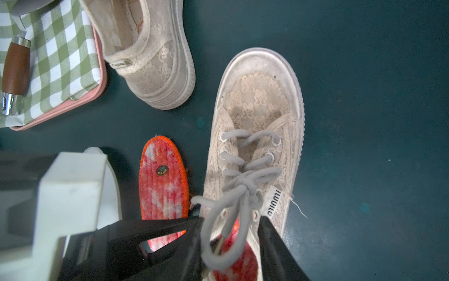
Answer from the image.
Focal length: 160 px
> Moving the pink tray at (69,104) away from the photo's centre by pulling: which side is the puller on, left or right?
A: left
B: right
A: left
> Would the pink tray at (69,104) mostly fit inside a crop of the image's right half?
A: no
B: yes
A: no
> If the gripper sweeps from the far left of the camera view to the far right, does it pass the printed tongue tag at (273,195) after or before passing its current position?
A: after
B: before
A: after
